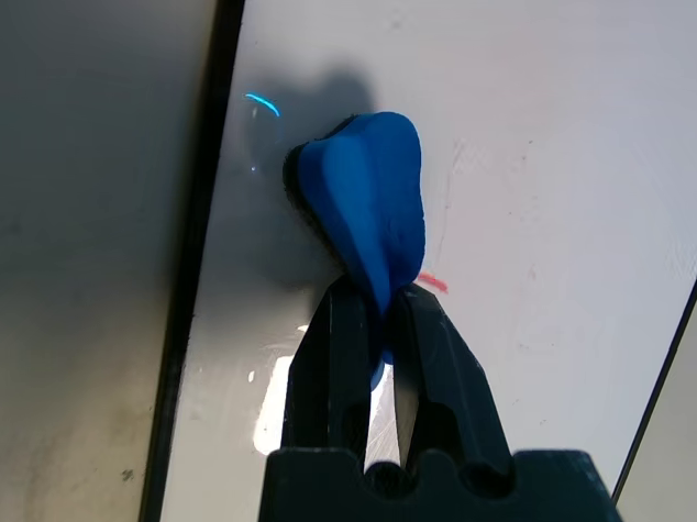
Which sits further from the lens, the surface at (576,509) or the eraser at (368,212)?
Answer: The eraser at (368,212)
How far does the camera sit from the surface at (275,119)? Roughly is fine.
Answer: 0.12 meters
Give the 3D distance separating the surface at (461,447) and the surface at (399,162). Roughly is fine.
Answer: 0.07 meters
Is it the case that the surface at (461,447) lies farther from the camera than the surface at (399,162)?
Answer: No
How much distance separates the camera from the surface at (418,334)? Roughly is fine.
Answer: 0.10 meters
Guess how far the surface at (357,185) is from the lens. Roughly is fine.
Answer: 0.10 meters
